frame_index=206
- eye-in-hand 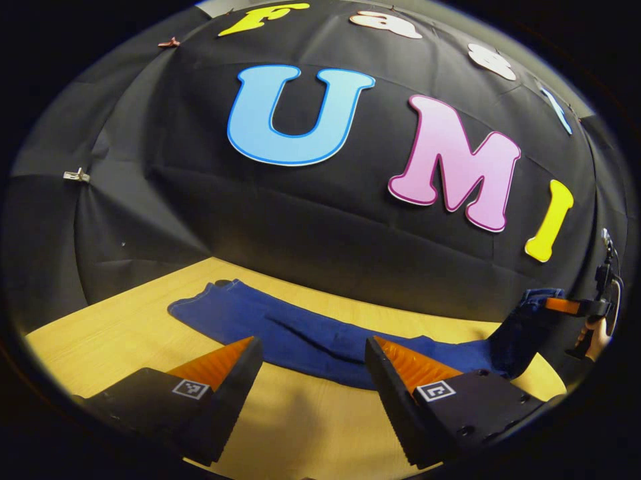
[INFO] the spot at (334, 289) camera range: 25.5 inches
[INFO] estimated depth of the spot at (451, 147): 15.7 inches
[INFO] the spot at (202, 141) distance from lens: 18.4 inches
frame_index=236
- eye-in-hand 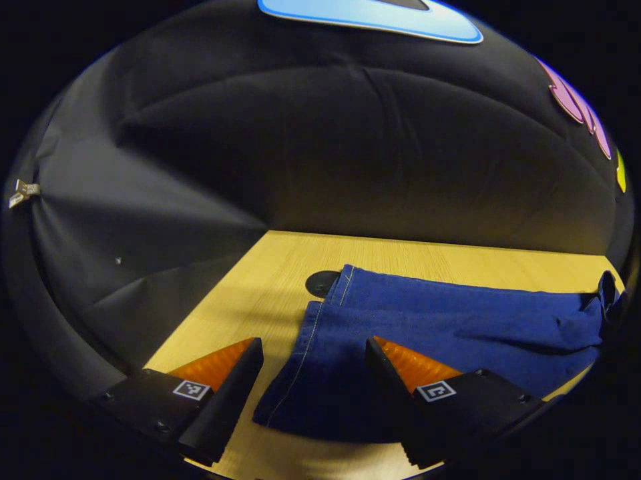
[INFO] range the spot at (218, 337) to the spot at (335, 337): 6.2 inches
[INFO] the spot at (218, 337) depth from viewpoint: 9.4 inches
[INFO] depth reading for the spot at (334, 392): 6.3 inches
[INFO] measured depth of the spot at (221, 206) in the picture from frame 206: 21.7 inches
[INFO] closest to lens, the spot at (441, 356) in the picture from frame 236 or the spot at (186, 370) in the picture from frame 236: The spot at (186, 370) in the picture from frame 236
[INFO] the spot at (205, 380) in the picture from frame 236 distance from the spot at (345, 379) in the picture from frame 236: 6.2 inches
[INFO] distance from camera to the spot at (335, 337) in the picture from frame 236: 9.3 inches
